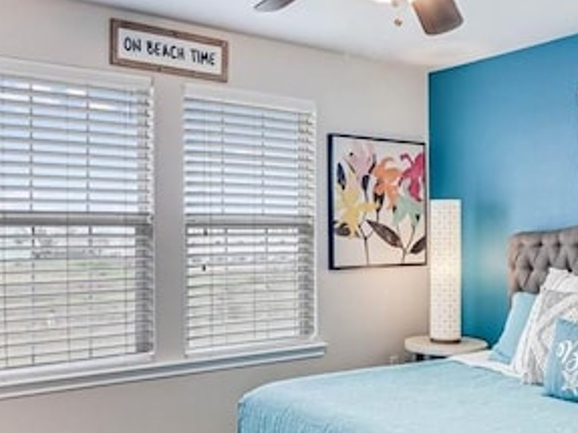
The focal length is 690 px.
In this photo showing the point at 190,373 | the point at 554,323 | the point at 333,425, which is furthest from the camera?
the point at 190,373

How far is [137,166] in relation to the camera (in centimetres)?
351

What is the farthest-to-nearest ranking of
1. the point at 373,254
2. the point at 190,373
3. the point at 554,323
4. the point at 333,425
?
the point at 373,254
the point at 190,373
the point at 554,323
the point at 333,425

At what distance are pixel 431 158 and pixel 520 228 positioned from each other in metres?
0.84

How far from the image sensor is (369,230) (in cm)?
435

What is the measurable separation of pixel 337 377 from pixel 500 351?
0.98 m

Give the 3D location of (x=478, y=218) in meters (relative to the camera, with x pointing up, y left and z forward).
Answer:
(-0.02, -1.22, 4.39)

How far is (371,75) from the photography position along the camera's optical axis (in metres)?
4.41

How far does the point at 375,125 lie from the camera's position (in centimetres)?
442

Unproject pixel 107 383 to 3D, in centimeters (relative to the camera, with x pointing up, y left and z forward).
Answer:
(-83, 89, 336)

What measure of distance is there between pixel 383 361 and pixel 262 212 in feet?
4.36

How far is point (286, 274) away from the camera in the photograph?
407 cm

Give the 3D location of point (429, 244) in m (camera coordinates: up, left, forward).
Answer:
(-0.18, -0.90, 4.38)

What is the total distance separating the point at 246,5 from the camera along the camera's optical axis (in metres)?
3.34

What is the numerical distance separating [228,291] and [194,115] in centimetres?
98

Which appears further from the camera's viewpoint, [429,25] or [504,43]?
[504,43]

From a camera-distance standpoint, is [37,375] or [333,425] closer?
[333,425]

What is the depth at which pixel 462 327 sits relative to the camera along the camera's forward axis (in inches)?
176

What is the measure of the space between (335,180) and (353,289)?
693 mm

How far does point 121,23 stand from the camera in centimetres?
343

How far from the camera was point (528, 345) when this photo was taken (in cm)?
307

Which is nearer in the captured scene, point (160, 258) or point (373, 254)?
point (160, 258)

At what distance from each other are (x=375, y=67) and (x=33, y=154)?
2.23 m
